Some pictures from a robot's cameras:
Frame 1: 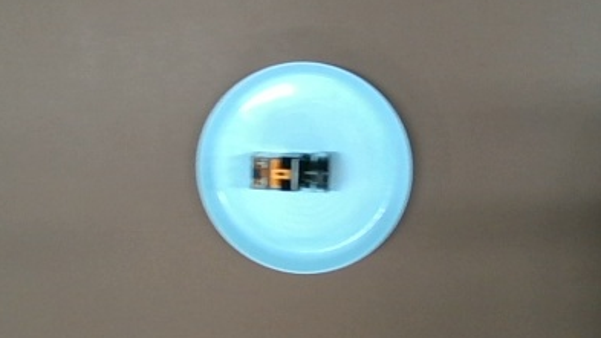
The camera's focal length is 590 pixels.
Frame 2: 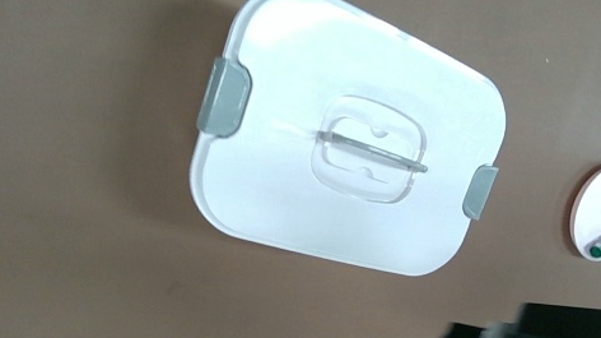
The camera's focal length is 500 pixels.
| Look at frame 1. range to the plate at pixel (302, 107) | 51.9 cm |
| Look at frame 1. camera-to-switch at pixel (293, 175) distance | 49.8 cm |
